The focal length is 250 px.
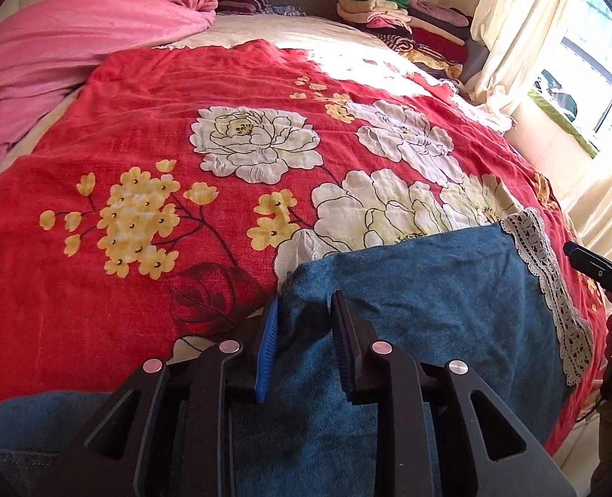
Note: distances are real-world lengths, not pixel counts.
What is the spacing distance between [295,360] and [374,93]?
38.1 cm

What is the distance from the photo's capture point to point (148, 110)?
19.6 cm

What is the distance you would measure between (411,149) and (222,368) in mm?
272

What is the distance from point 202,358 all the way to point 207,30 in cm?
94.3

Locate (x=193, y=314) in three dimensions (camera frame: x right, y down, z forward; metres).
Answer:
(-0.058, 0.035, 0.120)

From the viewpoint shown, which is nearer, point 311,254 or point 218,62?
point 311,254

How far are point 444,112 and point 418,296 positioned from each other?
1.295 feet

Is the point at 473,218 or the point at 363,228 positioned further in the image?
the point at 473,218

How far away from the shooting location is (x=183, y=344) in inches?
4.33

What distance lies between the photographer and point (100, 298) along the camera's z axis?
4.30 inches

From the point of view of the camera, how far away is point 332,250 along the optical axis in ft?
0.510

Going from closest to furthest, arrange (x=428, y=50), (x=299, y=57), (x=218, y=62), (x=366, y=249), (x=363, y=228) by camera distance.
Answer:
(x=366, y=249) → (x=363, y=228) → (x=218, y=62) → (x=299, y=57) → (x=428, y=50)

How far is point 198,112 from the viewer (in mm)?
192

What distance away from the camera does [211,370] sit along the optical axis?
6.3 cm

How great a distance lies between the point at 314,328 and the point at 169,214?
0.371 ft

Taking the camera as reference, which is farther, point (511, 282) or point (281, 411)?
point (511, 282)

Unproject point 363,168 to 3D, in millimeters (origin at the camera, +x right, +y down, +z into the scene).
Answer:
(50, -68, 208)

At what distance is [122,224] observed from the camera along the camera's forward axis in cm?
13.5

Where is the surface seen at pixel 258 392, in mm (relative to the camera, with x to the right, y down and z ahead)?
(-14, 42, 64)

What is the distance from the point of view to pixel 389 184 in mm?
204

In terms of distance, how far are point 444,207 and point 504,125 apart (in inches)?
58.84

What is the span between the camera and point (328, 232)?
162 mm

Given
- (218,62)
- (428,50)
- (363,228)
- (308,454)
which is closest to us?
(308,454)
